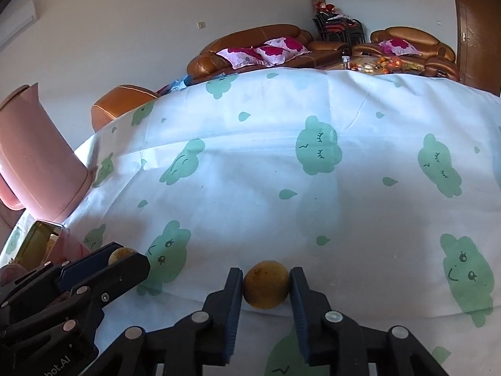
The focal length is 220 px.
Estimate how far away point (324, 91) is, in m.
0.193
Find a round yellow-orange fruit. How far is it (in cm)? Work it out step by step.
Location: (265, 289)
Edges: (266, 260), (266, 309)
Size in pixels = 309 - 260 = 49 px
Physical size ≈ 2.5 cm
Distance = focal length * physical size / size in pixels = 220 * 2.5 / 49 = 11.2 cm
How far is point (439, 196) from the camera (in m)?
0.137
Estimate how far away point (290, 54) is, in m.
2.065
